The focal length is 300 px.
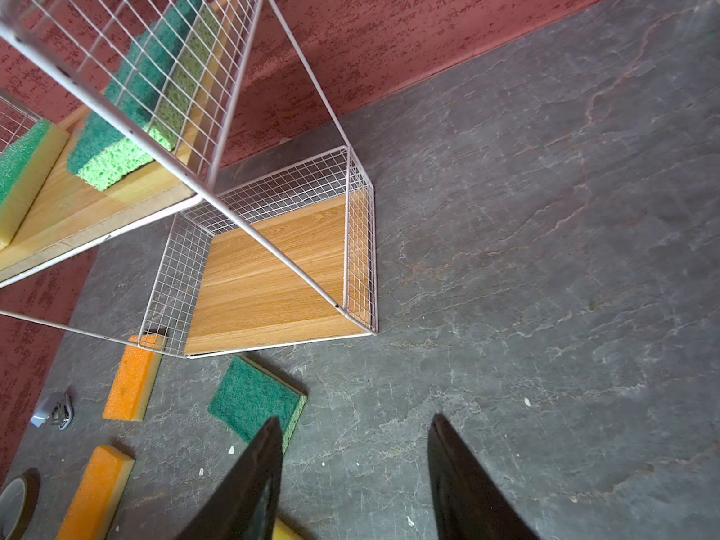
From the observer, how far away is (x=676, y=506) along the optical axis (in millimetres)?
215

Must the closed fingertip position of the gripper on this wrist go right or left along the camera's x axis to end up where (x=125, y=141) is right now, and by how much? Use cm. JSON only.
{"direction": "left", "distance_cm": 11.5}

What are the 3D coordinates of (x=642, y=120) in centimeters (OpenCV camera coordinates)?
(28.9, -14.4, 31.8)

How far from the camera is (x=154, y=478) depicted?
393mm

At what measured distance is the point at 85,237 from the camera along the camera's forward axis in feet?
0.575

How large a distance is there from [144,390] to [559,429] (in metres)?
0.522

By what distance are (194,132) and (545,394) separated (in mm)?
314

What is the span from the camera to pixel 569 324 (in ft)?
0.909

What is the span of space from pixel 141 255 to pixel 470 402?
66.9 centimetres

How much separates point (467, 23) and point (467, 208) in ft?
0.885

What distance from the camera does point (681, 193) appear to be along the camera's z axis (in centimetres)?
28.0

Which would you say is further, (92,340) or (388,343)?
(92,340)

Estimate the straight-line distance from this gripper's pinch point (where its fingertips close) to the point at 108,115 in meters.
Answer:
0.135

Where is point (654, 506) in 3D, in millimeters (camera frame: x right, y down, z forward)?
(202, 151, 219)

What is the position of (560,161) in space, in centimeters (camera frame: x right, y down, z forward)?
(21.7, -11.1, 33.6)

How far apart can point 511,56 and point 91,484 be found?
791mm

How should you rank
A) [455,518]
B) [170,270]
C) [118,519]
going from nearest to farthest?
1. [455,518]
2. [118,519]
3. [170,270]

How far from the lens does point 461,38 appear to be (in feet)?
1.460

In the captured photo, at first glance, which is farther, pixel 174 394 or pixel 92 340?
pixel 92 340

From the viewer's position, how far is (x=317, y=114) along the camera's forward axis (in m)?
0.540

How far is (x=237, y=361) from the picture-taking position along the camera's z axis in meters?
0.384

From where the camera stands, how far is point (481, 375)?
0.949 feet

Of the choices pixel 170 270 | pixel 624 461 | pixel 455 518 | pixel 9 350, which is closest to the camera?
pixel 455 518

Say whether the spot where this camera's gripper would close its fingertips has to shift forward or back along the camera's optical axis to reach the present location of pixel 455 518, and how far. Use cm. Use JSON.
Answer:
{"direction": "back", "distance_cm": 2.1}

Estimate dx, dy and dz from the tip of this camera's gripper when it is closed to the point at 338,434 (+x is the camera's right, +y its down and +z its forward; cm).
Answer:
(-1.9, 11.1, 22.5)

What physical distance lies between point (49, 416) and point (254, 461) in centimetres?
71.7

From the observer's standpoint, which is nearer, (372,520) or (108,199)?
(108,199)
